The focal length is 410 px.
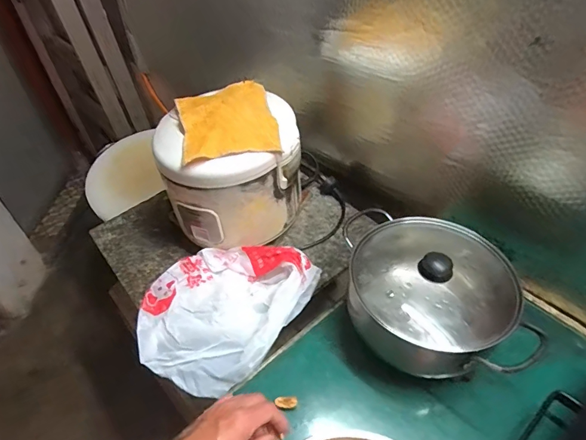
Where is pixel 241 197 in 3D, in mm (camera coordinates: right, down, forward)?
(-90, -38, 696)

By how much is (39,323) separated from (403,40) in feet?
5.806

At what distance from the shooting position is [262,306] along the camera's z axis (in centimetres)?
70.9

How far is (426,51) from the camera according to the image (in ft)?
2.120

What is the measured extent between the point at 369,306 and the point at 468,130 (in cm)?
31.9

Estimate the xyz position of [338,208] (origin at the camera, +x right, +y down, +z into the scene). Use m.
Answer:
(0.096, -0.024, 0.897)

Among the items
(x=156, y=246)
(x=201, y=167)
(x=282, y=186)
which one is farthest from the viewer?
(x=156, y=246)

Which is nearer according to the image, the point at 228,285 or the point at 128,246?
the point at 228,285

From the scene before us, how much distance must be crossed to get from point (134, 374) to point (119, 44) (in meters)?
1.276

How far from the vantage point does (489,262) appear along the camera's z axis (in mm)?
583

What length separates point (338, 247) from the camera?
2.665 ft

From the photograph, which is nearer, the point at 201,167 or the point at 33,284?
the point at 201,167

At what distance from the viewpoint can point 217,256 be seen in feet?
2.530

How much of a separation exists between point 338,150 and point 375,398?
1.955 ft

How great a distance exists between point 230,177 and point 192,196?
85 mm

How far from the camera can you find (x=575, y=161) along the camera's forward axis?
57.9 centimetres

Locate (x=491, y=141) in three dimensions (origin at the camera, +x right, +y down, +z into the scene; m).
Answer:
(0.294, -0.117, 0.642)

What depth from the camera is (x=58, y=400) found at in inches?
58.15

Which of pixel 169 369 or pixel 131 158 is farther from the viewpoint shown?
pixel 131 158

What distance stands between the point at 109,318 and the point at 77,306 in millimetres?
166

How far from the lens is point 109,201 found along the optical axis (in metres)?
1.170

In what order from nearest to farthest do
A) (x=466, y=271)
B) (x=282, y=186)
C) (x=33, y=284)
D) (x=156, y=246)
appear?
(x=466, y=271) < (x=282, y=186) < (x=156, y=246) < (x=33, y=284)

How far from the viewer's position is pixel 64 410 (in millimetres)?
1464
